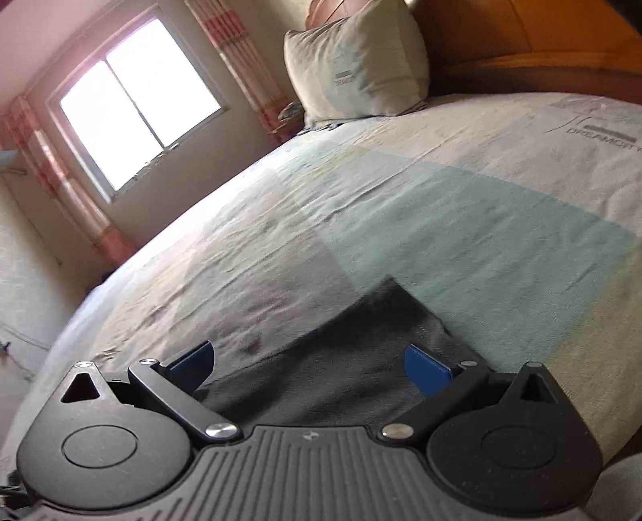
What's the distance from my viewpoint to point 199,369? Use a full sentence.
Along the camera's viewing axis, point 199,369 is 4.6 inches out.
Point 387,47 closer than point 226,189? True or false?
True.
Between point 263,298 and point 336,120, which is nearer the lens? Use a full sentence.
Of point 336,120 and point 263,298, nearest the camera position is point 263,298.
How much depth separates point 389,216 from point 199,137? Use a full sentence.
Relative to the camera, point 199,137 is deeper than point 389,216 by 75.7 inches.
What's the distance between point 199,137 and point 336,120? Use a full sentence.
The vector from point 199,137 to point 336,120 has a length of 68.2 inches.
